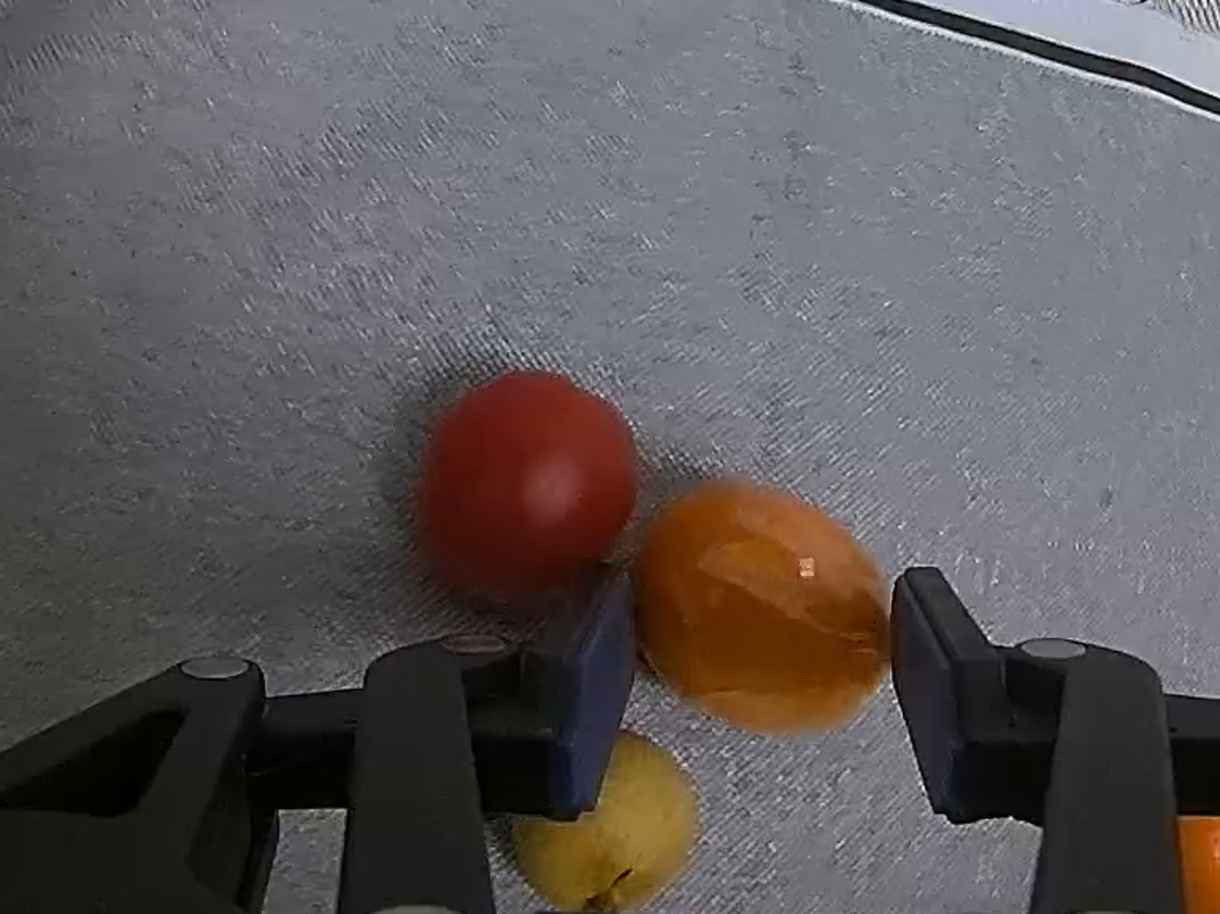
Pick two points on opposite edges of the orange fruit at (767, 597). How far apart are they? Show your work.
Physical size ≈ 3.0 cm
Opposite edges: (706, 706), (818, 509)
Size in pixels = √((818 - 706)² + (706 - 509)²) = 227 px
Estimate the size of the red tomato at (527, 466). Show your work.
Physical size ≈ 3.2 cm
Opposite edges: (527, 372), (527, 592)
Size in pixels = 592 - 372 = 220 px
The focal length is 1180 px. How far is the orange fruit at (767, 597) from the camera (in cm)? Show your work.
Distance from the camera = focal length × physical size / size in pixels = 1180 × 3.0 / 227 = 15.6 cm
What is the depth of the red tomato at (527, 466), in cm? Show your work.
Distance from the camera = focal length × physical size / size in pixels = 1180 × 3.2 / 220 = 17.2 cm
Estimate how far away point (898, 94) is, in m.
0.244
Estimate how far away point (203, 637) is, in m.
0.154
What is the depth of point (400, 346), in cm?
18.2
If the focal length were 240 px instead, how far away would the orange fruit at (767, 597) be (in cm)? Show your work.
Distance from the camera = focal length × physical size / size in pixels = 240 × 3.0 / 227 = 3.2 cm
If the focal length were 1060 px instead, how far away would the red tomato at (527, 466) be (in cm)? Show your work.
Distance from the camera = focal length × physical size / size in pixels = 1060 × 3.2 / 220 = 15.4 cm
